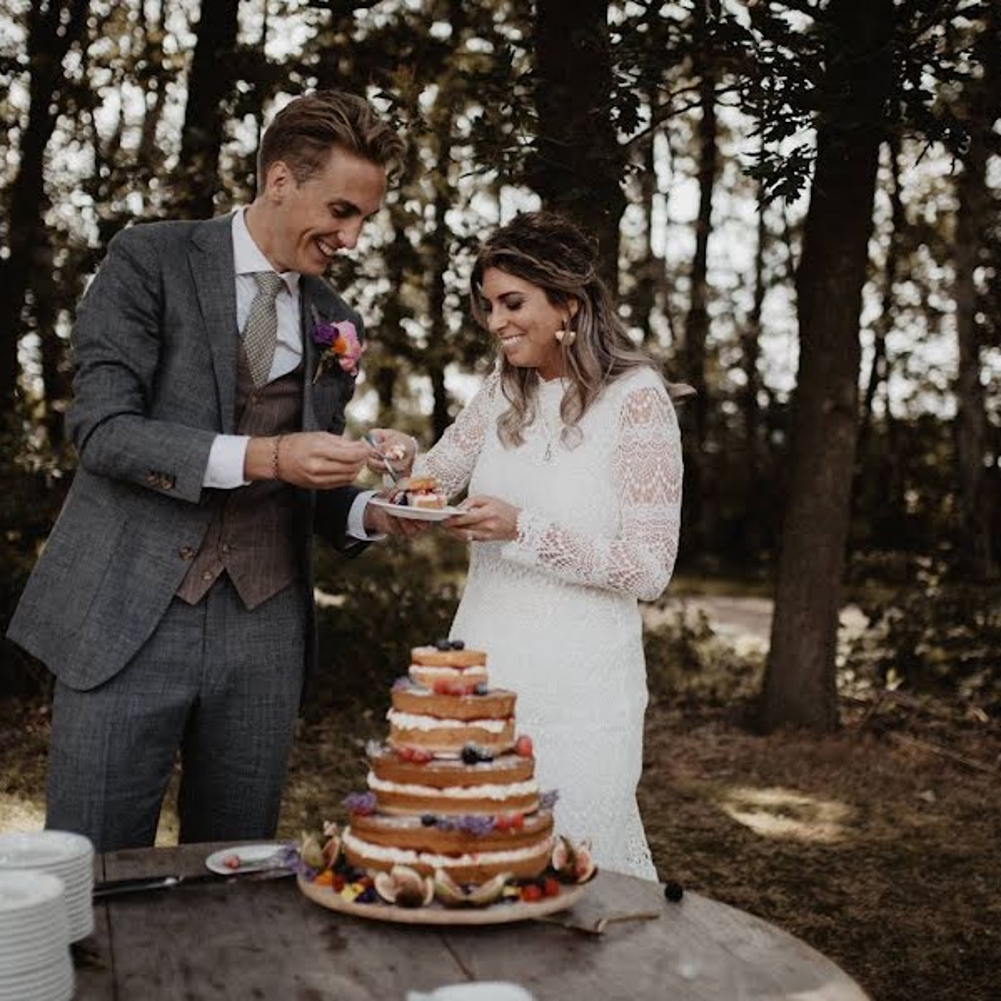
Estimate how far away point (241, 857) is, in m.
2.688
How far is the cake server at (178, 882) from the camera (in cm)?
255.3
